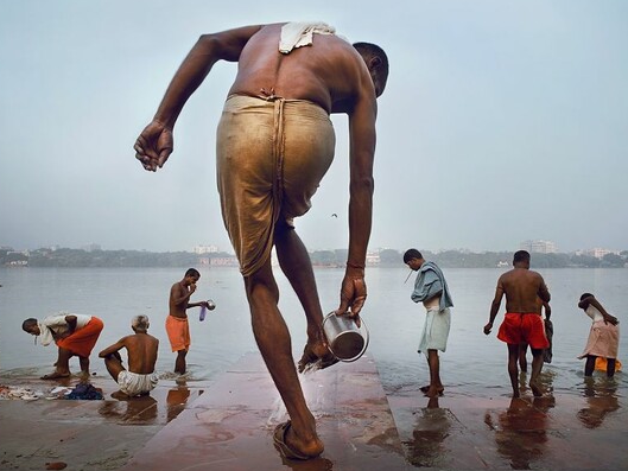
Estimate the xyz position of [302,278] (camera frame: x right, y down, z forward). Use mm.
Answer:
(-66, 237, 2817)

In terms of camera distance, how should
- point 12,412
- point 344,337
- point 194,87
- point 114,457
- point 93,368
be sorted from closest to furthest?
point 344,337
point 194,87
point 114,457
point 12,412
point 93,368

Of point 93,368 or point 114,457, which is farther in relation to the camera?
point 93,368

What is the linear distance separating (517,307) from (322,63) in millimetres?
5104

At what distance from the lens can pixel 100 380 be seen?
8039 mm

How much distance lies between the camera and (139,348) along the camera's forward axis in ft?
19.7

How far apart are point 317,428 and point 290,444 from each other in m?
0.46

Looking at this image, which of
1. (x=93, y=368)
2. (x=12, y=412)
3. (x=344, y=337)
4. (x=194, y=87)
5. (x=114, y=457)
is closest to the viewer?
(x=344, y=337)

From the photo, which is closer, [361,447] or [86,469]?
[361,447]

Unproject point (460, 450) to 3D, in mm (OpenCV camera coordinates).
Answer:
(968, 1424, 3336)

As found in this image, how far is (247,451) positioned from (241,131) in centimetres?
147

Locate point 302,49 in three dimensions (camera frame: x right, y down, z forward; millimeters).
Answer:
(-55, -866, 2362)

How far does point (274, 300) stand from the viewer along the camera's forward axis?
95.1 inches

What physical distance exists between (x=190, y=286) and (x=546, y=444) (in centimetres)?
661

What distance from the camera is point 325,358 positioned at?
8.48 ft

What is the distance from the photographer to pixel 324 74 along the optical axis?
2.36 m

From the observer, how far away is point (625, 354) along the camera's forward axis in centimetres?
1228

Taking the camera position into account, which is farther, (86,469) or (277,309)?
(86,469)

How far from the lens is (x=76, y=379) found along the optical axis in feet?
26.8

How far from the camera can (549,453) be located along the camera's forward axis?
10.6 ft

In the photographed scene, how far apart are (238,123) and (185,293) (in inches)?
274

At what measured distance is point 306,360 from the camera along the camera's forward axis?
2.78m

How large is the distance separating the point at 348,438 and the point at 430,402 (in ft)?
8.16
